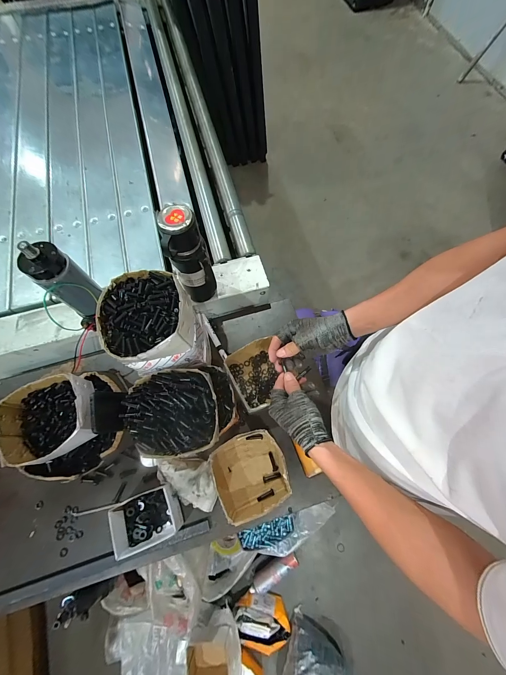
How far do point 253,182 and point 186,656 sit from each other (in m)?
2.273

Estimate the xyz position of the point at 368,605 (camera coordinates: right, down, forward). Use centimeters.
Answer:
(42.2, 98.2, 95.7)

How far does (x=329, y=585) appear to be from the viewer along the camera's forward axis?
99.5cm

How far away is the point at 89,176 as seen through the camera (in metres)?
0.790

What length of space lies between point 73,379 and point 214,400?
0.296 m

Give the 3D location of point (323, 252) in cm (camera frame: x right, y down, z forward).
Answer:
(44.8, -54.0, 166.0)

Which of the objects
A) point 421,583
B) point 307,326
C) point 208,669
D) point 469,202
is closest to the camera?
point 421,583

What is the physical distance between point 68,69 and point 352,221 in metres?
1.514

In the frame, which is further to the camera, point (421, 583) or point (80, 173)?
point (80, 173)

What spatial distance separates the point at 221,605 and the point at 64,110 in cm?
180.6

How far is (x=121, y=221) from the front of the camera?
73.8cm

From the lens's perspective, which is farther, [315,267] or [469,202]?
[469,202]

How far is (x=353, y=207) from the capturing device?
5.516ft

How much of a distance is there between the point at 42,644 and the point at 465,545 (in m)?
1.644

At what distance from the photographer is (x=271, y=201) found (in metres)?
1.627

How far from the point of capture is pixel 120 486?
1.886 ft

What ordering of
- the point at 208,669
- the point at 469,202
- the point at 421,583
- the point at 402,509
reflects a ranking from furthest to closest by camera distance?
the point at 469,202
the point at 208,669
the point at 402,509
the point at 421,583

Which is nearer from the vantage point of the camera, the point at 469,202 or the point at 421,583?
the point at 421,583

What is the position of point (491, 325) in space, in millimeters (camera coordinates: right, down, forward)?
(222, -11, 243)

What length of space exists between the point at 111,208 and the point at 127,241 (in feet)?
0.418

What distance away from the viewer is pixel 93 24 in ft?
3.420

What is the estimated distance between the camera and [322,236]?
5.520 feet

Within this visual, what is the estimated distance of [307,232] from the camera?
168.0 centimetres
